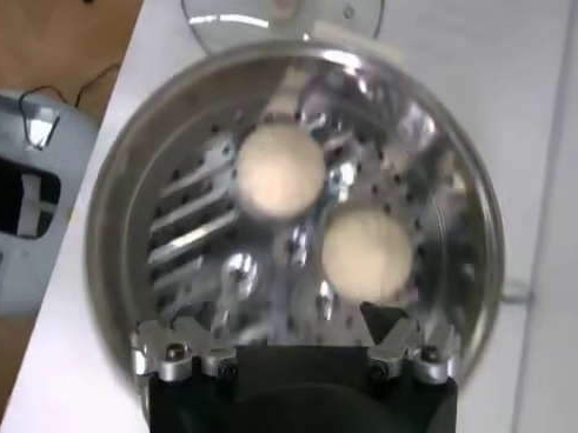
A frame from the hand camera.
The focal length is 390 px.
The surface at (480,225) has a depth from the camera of 0.291 metres.
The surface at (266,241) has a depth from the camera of 0.335 metres.
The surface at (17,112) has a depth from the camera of 0.988 metres.
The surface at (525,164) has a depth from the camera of 0.548 metres.
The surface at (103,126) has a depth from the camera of 0.482 metres.
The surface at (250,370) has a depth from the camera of 0.148 metres.
